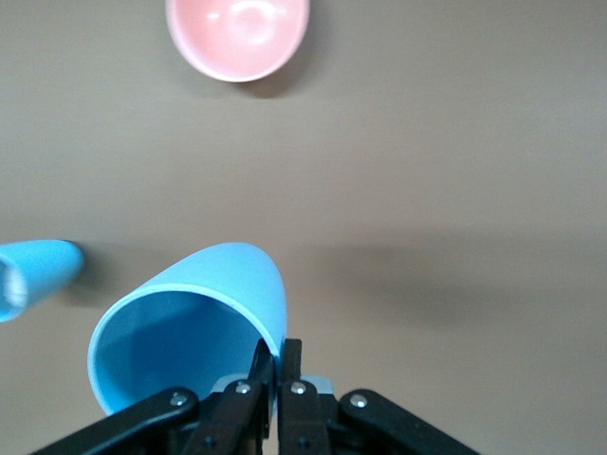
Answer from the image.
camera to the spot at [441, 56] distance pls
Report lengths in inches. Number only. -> 15.5
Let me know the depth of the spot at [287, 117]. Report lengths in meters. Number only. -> 0.420
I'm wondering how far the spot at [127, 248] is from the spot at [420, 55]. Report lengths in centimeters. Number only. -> 41.9
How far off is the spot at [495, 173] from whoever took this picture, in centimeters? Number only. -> 41.4
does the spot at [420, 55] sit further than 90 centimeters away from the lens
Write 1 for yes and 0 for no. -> 0
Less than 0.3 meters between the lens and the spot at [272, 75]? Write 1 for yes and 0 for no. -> 0
